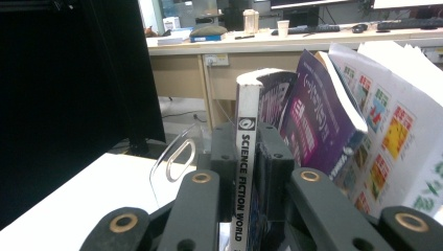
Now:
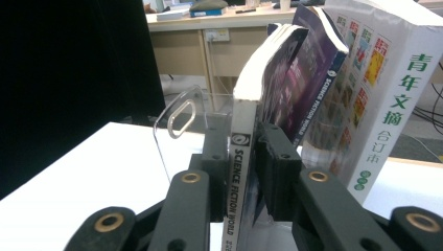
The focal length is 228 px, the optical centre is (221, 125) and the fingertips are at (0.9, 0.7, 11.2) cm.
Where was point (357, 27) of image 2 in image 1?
[369, 84]
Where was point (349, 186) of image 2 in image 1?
out of view
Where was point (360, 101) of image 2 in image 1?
[379, 170]
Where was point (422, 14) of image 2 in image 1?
out of view
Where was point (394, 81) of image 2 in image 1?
[425, 165]
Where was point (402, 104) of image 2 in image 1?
[436, 191]
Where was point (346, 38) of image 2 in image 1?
[355, 91]
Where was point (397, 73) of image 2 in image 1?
[429, 159]
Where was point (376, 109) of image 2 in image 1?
[403, 191]
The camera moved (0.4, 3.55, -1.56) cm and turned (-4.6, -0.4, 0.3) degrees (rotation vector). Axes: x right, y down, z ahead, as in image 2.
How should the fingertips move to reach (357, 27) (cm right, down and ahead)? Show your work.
Same point in image 1: (369, 84)
Lens distortion: small
Corrected for the turn = (369, 84) rotated by (4.6, 0.4, -0.3) degrees = (374, 64)
Shift in y = 64 - 27 = 37 px
Pixels from centre = 64 - 125 = -61 px
Depth = (focal length · move down - pixels from centre · move ahead) / shift = (228 · 3.55 - (-61) · (-1.56)) / 37 = (809.4 - 95.16) / 37 = 714.24 / 37 = 19.3 cm
Right of the camera ≈ 11.7 cm
Down from the camera ≈ -8.4 cm
Offset = (right, down, depth) - fingertips = (11.7, -8.4, 19.3) - (0.9, 0.7, 11.2) = (10.8, -9.1, 8.1) cm
Between the fingers? no
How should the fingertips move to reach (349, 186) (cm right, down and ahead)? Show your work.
Same point in image 1: out of view, so can't triangulate
Depth by eye ≈ 17.4 cm
Right of the camera = (x - centre x) · depth / focal length = (349 - 221) · 17.4 / 228 = 9.8 cm
Down from the camera = (y - centre y) · depth / focal length = (186 - 125) · 17.4 / 228 = 4.7 cm
Offset = (right, down, depth) - fingertips = (9.8, 4.7, 17.4) - (0.9, 0.7, 11.2) = (8.9, 4.0, 6.2) cm
Between the fingers? no
